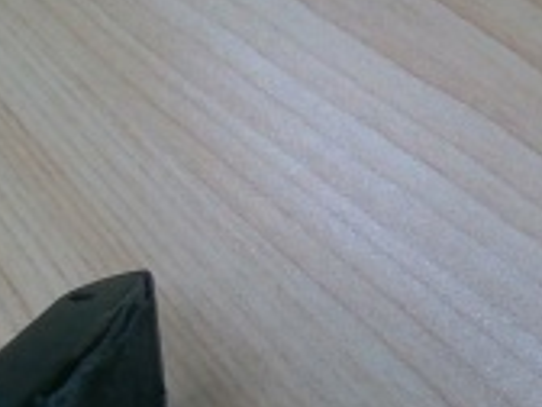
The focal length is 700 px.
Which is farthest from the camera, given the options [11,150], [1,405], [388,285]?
[11,150]

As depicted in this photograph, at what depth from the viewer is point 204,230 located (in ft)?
0.392

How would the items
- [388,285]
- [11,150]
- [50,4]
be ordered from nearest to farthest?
[388,285] < [11,150] < [50,4]

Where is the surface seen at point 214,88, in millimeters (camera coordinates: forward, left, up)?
(137, 10, 21)

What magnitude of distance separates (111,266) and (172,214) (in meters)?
0.013

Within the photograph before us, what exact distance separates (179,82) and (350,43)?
3.4cm

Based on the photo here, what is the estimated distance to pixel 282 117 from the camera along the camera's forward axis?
0.430 ft

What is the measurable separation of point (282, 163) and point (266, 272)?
2.2cm

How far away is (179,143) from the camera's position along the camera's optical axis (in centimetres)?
13.1

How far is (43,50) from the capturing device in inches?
5.78

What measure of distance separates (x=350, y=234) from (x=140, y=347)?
4.5 cm

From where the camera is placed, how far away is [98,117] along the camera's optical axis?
0.136 m

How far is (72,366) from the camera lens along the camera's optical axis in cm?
6.9

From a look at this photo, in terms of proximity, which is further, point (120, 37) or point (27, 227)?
point (120, 37)

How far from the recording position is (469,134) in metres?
0.124

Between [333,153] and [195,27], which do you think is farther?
[195,27]

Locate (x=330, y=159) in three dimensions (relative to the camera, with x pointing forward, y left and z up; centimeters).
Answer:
(12.5, -1.1, 0.8)

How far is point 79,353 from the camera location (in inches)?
2.74

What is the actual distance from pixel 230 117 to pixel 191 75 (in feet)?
0.044

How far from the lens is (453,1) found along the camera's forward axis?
143 millimetres

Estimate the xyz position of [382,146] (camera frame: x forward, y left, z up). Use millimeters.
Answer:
(125, -20, 10)

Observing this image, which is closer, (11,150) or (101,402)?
(101,402)

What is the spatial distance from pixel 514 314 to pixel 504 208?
20 mm
